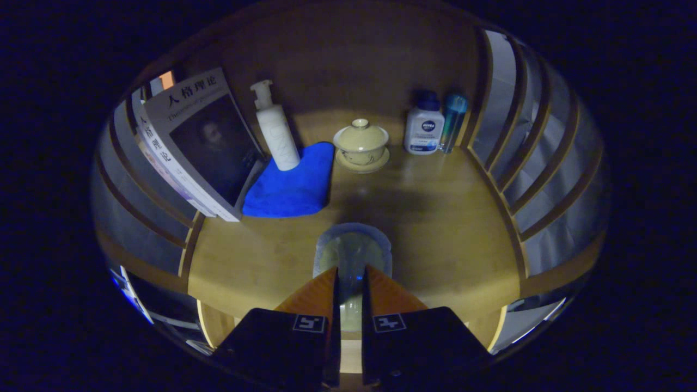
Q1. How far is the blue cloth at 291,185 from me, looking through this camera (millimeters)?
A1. 249 mm

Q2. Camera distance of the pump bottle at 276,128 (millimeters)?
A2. 232 mm

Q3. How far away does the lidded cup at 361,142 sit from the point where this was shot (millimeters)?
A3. 229 mm

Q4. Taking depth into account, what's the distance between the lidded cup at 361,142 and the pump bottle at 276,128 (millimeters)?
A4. 136 mm

